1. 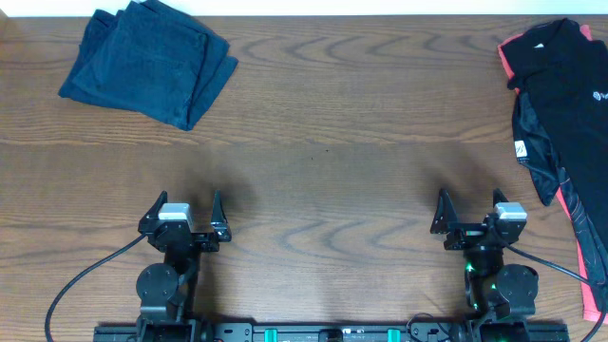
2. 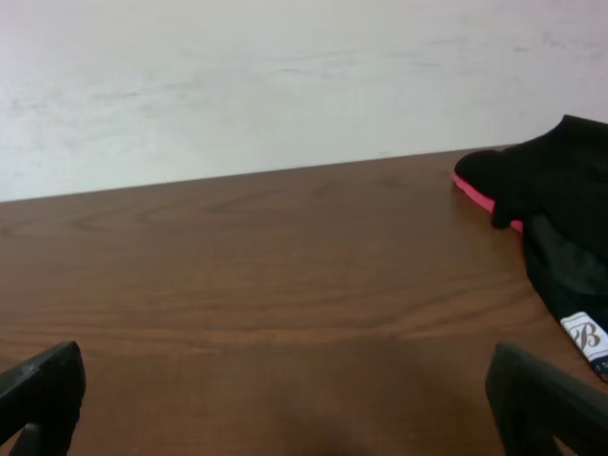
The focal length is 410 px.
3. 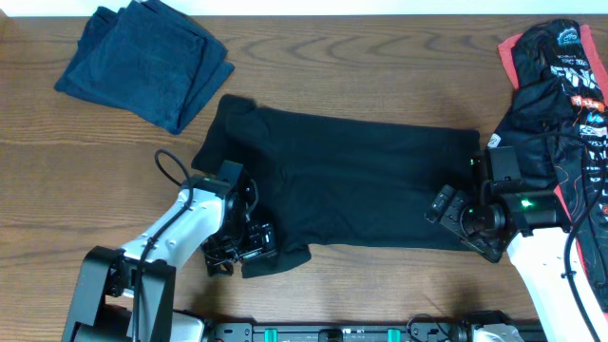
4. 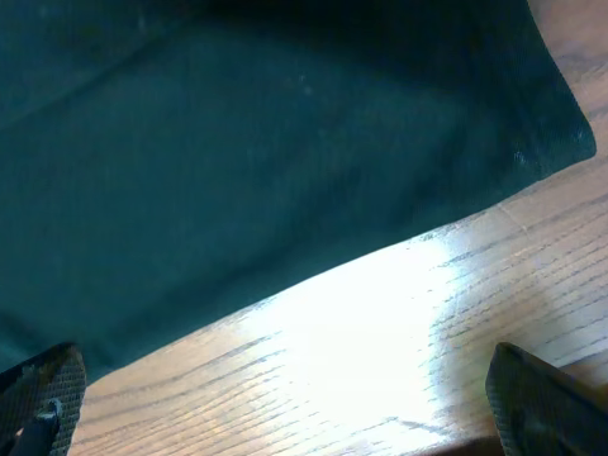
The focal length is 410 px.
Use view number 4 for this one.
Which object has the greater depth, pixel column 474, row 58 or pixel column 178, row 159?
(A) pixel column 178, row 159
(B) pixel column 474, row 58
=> (A)
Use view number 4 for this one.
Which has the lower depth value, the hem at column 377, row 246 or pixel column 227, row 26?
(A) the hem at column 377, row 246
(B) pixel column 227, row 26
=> (B)
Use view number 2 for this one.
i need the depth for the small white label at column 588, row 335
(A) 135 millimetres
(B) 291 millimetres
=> (B)
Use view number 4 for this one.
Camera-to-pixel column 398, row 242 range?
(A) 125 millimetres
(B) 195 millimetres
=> (B)
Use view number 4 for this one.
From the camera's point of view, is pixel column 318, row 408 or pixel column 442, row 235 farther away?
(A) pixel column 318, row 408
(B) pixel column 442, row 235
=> (A)
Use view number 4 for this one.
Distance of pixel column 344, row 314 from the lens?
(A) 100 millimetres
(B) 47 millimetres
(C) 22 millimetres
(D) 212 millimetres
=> (D)
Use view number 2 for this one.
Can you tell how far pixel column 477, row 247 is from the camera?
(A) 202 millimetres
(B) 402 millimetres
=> (B)
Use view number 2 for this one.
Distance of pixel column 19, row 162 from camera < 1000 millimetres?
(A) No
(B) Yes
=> (B)
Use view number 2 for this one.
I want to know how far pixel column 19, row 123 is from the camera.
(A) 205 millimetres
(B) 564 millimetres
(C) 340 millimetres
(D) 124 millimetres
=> (B)
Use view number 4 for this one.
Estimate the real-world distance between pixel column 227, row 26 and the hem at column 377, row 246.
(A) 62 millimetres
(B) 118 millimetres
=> (B)
